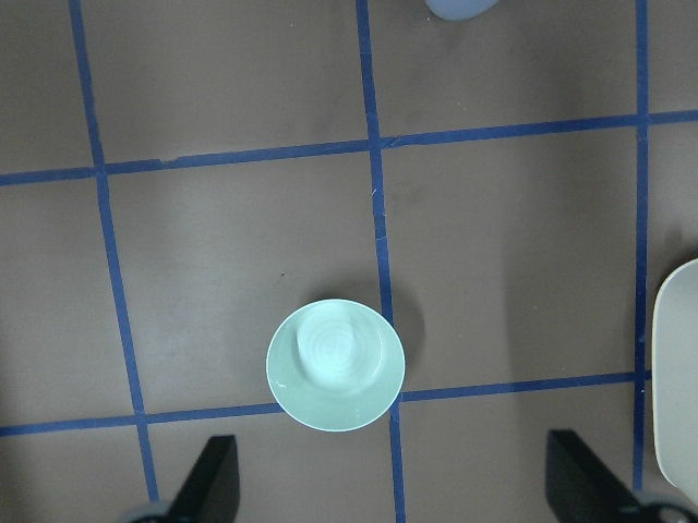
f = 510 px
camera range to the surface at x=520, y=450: 49.6 centimeters
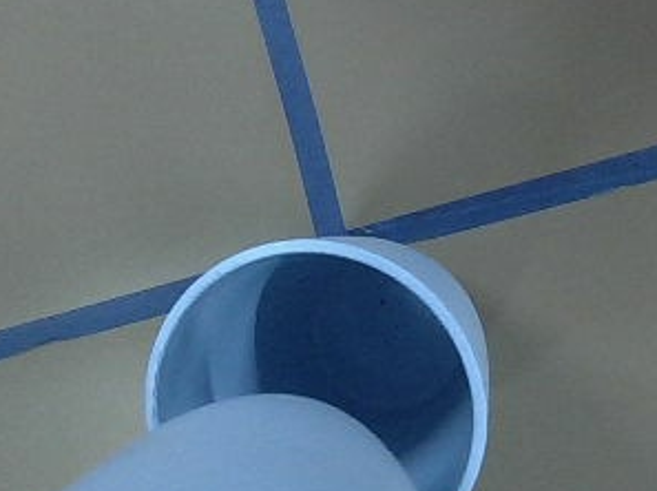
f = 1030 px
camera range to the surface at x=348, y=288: 32.4 centimeters
